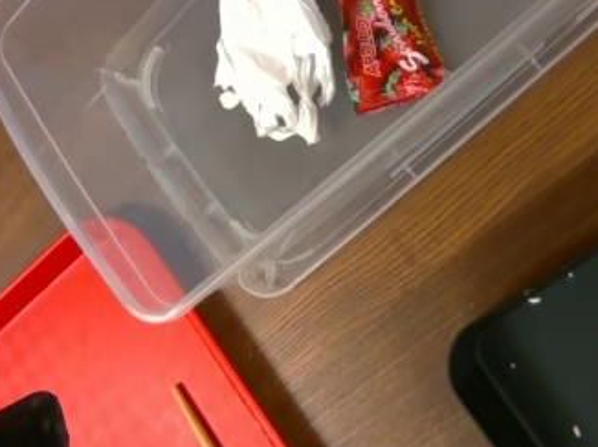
Input: how far left-right is the red wrapper seen at (389, 48) relative to the hand
Output: right by 0.019 metres
Input: tcp to the red wrapper seen at (389, 48) along the approach axis, how far
Output: around 0.240 metres
Input: what's the forward distance to the black tray seen at (536, 370) from the fingertips along the approach axis
Output: around 0.171 metres
Input: How far should the end effector advance along its axis to be level with the white tissue seen at (276, 33)?
Output: around 0.252 metres
Input: distance left right from fingers to the white tissue seen at (276, 33)?
Output: left by 0.041 metres
Input: Please report the left/right offset of the black tray seen at (536, 370) from the gripper.
Output: right by 0.095 metres
Input: In the wrist camera's image, what's the vertical gap between the white tissue seen at (276, 33) and the gripper's pointing direction?
Output: up by 0.023 metres
